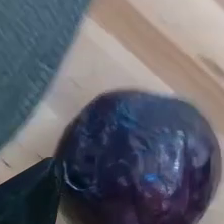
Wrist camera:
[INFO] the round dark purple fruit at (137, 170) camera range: 0.102 metres
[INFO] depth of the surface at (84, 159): 0.109 metres
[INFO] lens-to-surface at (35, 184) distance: 0.085 metres
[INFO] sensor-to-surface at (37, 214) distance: 0.086 metres
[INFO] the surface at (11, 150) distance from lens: 0.158 metres
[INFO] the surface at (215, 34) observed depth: 0.154 metres
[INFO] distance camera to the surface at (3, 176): 0.158 metres
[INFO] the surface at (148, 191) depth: 0.102 metres
